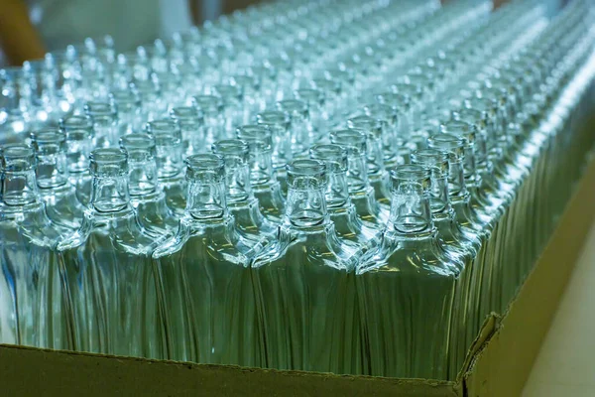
Determine whether the bottle neck at (411, 209) is narrower than 50 millimetres. Return a boolean.
True
How big is the bottle shoulder at (307, 250) along its longest side in millimetres? Just the number.
74
How long does the bottle mouth at (204, 167) measure from end to end in millimetres? Just the number.
27
Can you tell how far the bottle neck at (411, 209) is from the camera in millimetres? Just the number.
1030
